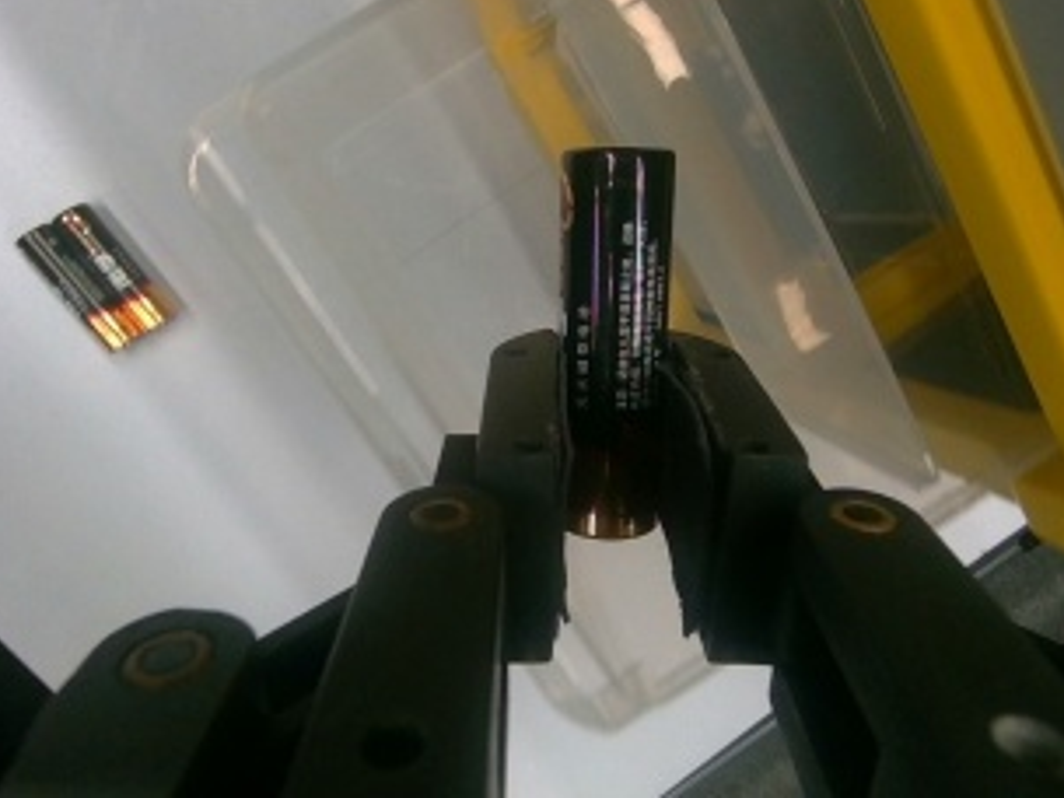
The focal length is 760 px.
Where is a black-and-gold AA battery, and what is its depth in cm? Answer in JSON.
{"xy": [617, 176], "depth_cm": 9.6}
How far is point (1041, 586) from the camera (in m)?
1.25
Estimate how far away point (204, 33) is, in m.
0.27
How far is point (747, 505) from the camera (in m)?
0.08
